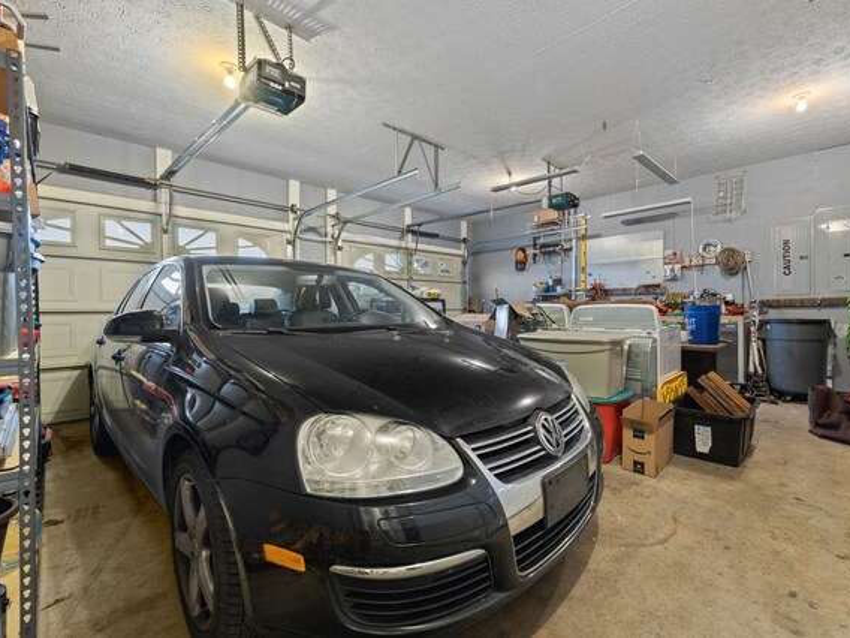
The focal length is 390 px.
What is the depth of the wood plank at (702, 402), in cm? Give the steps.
Opposite edges: (688, 387), (719, 414)
Physical size ≈ 30.8 cm
Apparent size = √((719 - 688)² + (414 - 387)²) = 41 px
Distance from the camera = focal length × physical size / apparent size = 390 × 30.8 / 41 = 293.0 cm
